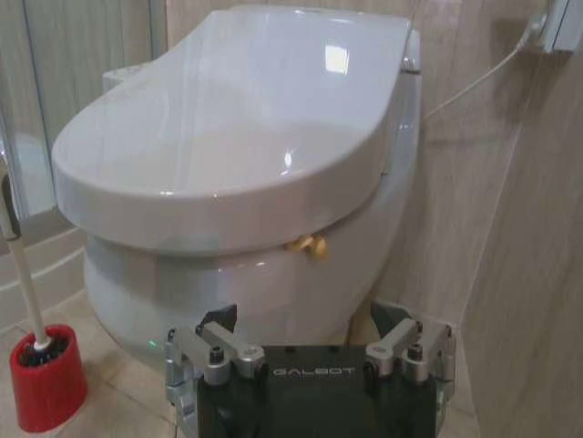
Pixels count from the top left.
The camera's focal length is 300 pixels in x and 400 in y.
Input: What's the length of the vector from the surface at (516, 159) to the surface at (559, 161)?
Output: 14.7 centimeters
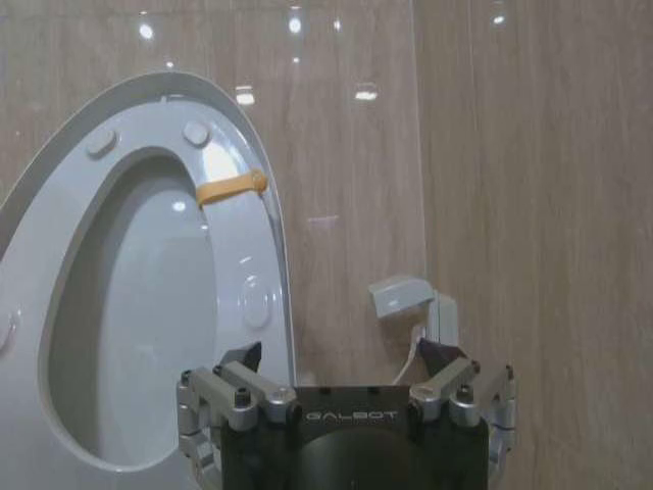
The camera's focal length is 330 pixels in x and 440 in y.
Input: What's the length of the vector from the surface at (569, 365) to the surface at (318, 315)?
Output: 47.4 centimeters
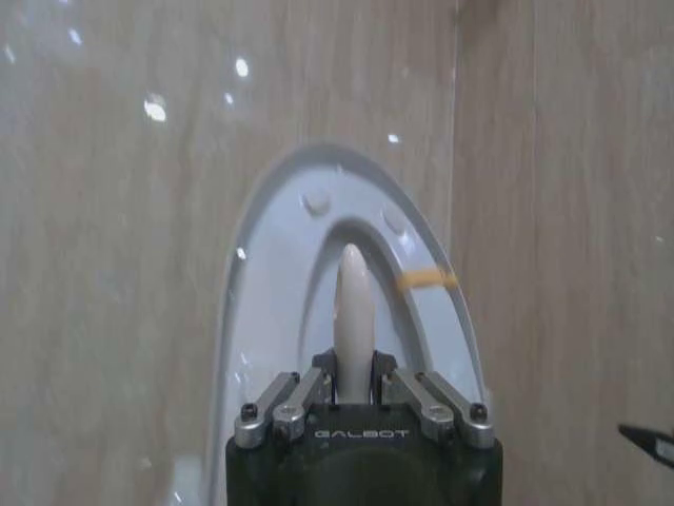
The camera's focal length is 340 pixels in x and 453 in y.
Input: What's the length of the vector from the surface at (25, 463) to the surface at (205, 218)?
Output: 39.4 centimeters
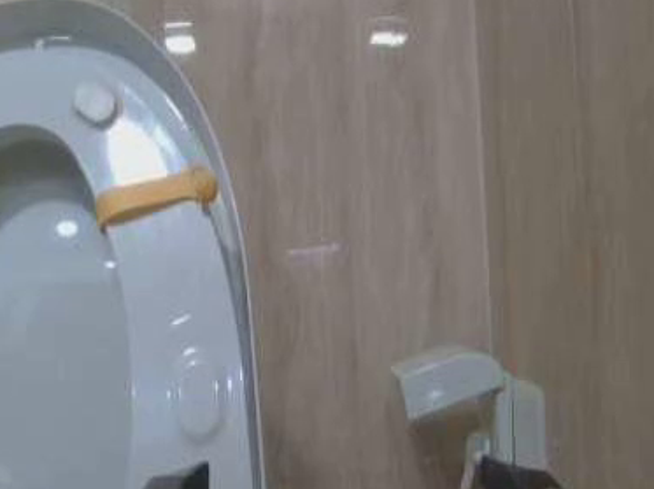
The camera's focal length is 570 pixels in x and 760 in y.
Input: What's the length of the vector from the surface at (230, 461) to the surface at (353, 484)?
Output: 38.5 centimeters
